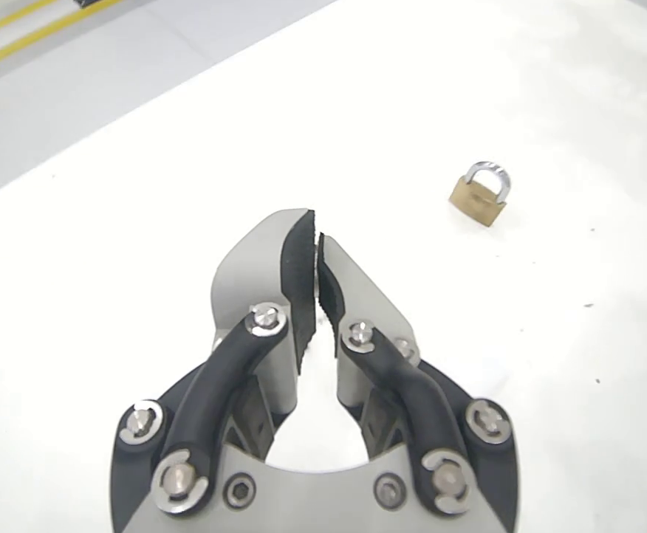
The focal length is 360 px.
Estimate the distance from the camera to the brass padlock seen at (479, 193). [centimeters]
Answer: 30.2cm
Estimate the distance that separates the surface at (167, 269) and the surface at (85, 283). [centimeters]
Answer: 7.4cm
At what distance from the camera does the surface at (91, 286) appear in centimeters?
Answer: 31.1cm
How far is the surface at (382, 272) from where the picture was taken in centimeters?
Answer: 30.5cm
